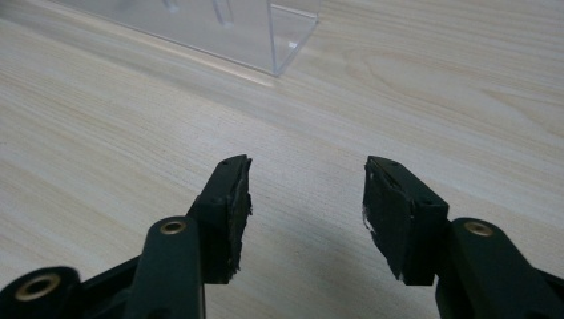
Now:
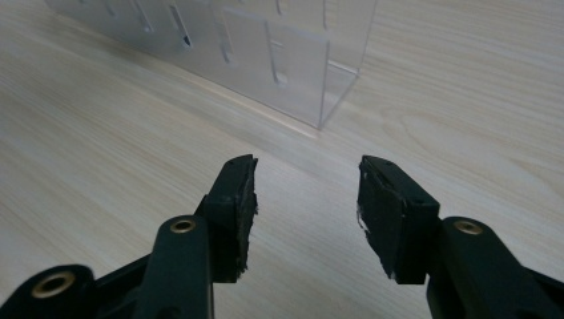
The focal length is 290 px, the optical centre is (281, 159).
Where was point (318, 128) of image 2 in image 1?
[275, 75]
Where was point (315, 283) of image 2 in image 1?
[274, 233]
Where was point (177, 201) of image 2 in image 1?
[120, 161]
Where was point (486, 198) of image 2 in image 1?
[457, 131]
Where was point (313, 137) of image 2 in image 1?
[270, 85]
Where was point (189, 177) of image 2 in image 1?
[134, 136]
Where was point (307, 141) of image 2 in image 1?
[264, 89]
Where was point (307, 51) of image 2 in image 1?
out of view
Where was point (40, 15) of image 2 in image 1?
out of view
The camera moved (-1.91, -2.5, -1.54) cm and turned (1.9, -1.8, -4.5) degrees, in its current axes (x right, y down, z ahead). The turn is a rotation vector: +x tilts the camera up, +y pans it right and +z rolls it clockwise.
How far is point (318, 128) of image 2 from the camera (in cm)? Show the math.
In image 1: (275, 75)
Lens distortion: small
Without the rotation = (275, 75) rotated by (-1.9, 1.8, 4.5) degrees = (290, 85)
Parallax in y = 85 - 128 = -43 px
Pixels from centre = 85 - 159 = -74 px
Depth = (focal length * move down - pixels from centre * move ahead) / parallax = (290 * (-2.5) - (-74) * (-1.54)) / (-43) = (-725 - 113.96) / (-43) = -838.96 / (-43) = 19.5 cm
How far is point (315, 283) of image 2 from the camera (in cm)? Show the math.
In image 1: (274, 233)
Lens distortion: small
Without the rotation = (274, 233) rotated by (-1.9, 1.8, 4.5) degrees = (277, 243)
Parallax in y = 243 - 283 = -40 px
Pixels from centre = 243 - 159 = 84 px
Depth = (focal length * move down - pixels from centre * move ahead) / parallax = (290 * (-2.5) - 84 * (-1.54)) / (-40) = (-725 - (-129.36)) / (-40) = -595.64 / (-40) = 14.9 cm
